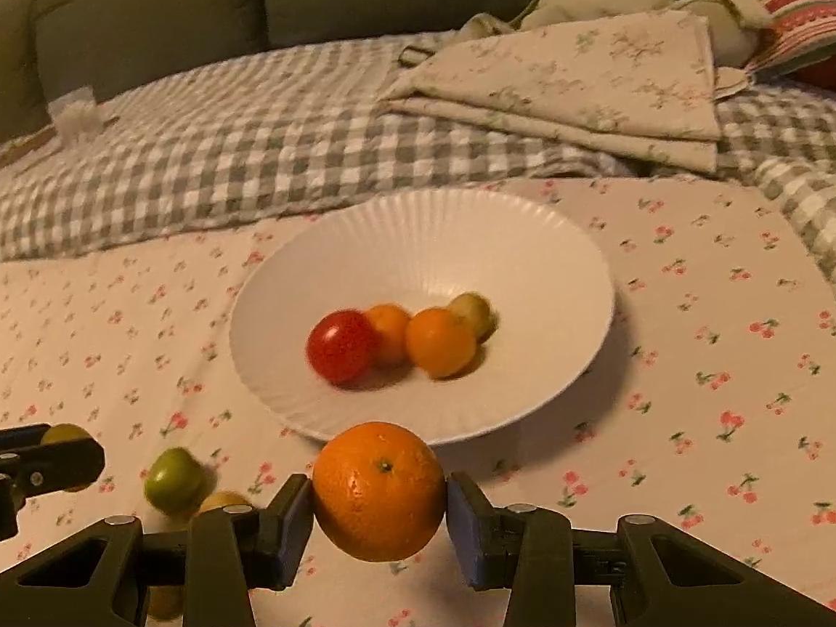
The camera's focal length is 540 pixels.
> open gripper how much for the red tomato at [341, 347]? No need to be exact.
4cm.
> Could you estimate how far the red tomato at [341, 347] is from the camera? No need to be exact.
27cm.
> Camera-to-cherry-print cloth at [707, 434] range? No need to be exact.
23cm.
